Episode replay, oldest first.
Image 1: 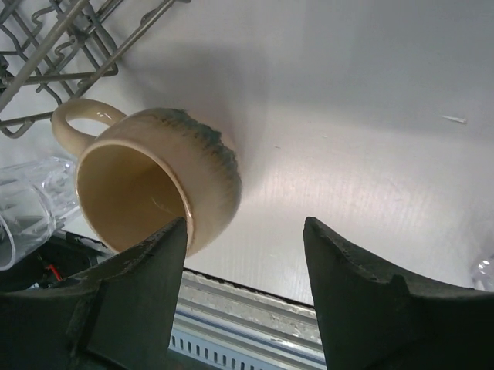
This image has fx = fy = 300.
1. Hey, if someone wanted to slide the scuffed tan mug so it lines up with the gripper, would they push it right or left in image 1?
right
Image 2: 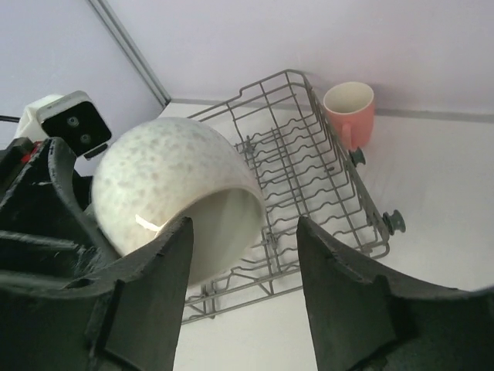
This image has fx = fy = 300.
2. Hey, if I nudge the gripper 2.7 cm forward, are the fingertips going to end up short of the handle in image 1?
yep
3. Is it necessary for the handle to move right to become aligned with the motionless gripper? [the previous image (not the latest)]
yep
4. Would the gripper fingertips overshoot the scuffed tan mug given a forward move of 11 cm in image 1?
yep
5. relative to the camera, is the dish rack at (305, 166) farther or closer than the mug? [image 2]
farther
